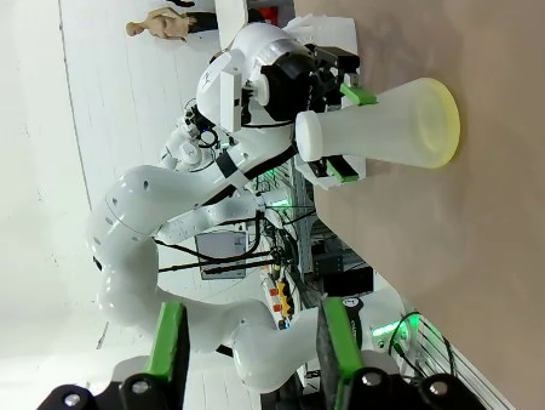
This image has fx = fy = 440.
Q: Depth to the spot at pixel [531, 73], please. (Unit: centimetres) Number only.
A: 32
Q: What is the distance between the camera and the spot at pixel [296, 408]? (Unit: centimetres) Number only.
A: 276
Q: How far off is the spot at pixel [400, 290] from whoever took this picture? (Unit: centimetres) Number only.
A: 66
